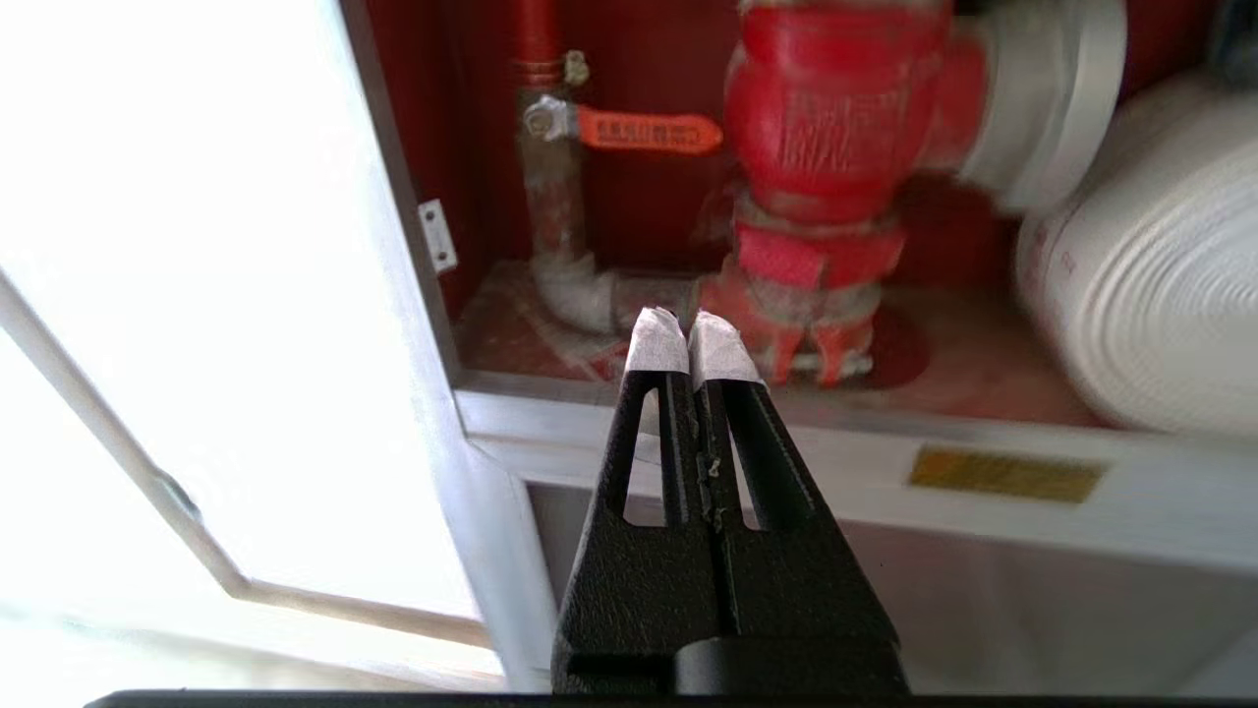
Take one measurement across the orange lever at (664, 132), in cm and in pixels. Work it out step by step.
True span ≈ 7.3 cm
Edge pixels: (577, 126), (722, 137)
Span in pixels = √((722 − 577)² + (137 − 126)²) = 145 px
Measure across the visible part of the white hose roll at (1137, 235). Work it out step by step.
True span ≈ 16.8 cm
Edge pixels: (1137, 100), (1137, 426)
Span in pixels = 426 − 100 = 326 px
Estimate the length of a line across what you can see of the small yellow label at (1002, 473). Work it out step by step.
True span ≈ 9.2 cm
Edge pixels: (915, 464), (1096, 484)
Span in pixels = √((1096 − 915)² + (484 − 464)²) = 182 px
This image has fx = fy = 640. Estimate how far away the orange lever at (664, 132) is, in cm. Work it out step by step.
Depth = focal length × true span ÷ span in pixels = 640 × 7.3 ÷ 145 = 32.2 cm
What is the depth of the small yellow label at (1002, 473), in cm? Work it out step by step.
Depth = focal length × true span ÷ span in pixels = 640 × 9.2 ÷ 182 = 32.4 cm
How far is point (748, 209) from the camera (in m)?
0.345
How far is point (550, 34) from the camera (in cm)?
32.7
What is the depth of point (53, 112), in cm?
57.7
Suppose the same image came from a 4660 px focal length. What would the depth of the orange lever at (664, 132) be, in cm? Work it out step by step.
Depth = focal length × true span ÷ span in pixels = 4660 × 7.3 ÷ 145 = 234.6 cm
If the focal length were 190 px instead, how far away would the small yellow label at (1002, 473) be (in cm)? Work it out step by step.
Depth = focal length × true span ÷ span in pixels = 190 × 9.2 ÷ 182 = 9.6 cm
